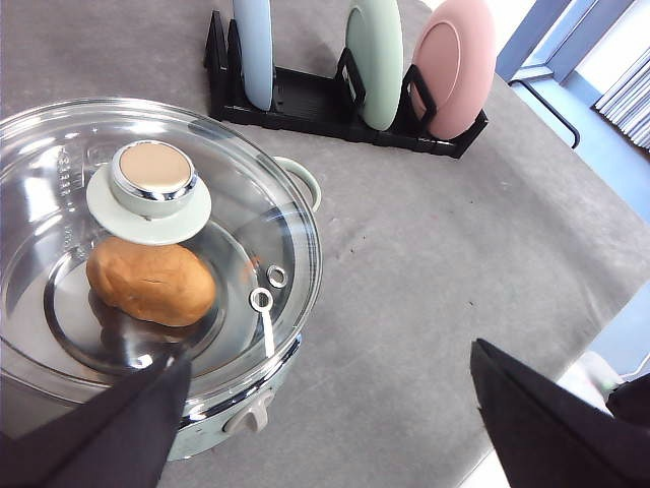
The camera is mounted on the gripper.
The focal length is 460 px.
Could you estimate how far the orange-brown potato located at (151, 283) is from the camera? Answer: 33.1 centimetres
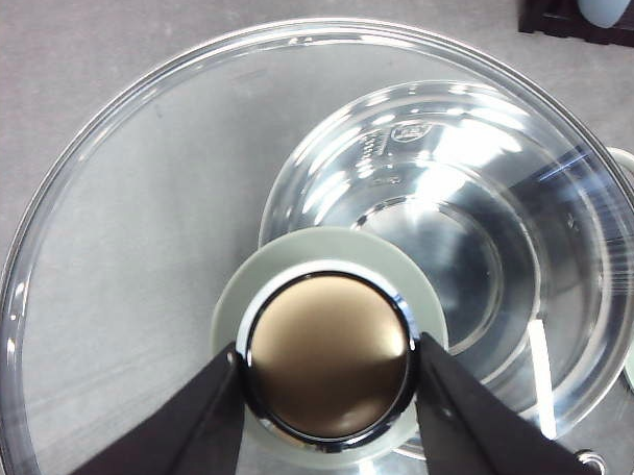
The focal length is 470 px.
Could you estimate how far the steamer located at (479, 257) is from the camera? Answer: 39.1 centimetres
